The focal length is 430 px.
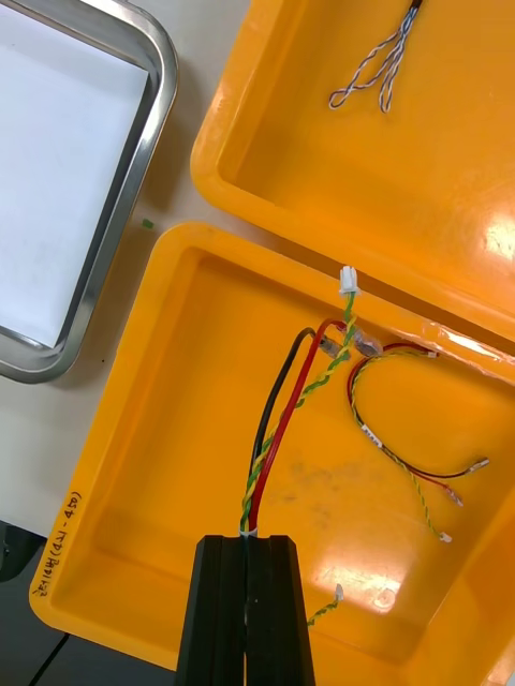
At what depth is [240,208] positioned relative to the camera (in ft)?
0.783

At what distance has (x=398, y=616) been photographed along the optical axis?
1.210 feet

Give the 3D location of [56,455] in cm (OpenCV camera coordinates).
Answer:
(-16.0, 9.3, 35.0)

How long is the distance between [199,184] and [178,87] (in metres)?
0.103

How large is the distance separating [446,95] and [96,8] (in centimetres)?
22.9

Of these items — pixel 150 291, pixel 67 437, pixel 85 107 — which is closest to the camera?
pixel 150 291

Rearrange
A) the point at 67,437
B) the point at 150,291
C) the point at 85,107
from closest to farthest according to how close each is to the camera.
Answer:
the point at 150,291 → the point at 85,107 → the point at 67,437

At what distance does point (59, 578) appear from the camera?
296 mm

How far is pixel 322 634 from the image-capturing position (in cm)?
37.3

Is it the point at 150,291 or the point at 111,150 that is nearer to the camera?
the point at 150,291

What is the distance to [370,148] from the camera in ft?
0.946

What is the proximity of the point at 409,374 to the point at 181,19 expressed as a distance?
29.6 centimetres

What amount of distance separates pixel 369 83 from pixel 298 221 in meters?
0.123

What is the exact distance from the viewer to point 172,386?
1.087ft

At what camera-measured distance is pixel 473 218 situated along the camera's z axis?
295 millimetres

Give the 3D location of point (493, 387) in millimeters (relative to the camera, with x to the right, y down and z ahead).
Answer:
(189, 34, 324)

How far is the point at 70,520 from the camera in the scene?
0.283 metres

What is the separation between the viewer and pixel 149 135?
0.267 metres

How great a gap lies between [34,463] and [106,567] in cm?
10.5

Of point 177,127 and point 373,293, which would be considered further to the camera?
point 177,127

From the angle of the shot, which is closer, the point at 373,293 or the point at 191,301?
the point at 373,293

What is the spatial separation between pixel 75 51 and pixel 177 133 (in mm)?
85

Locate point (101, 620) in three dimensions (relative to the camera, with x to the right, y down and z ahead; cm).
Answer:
(-10.8, 20.4, 30.8)
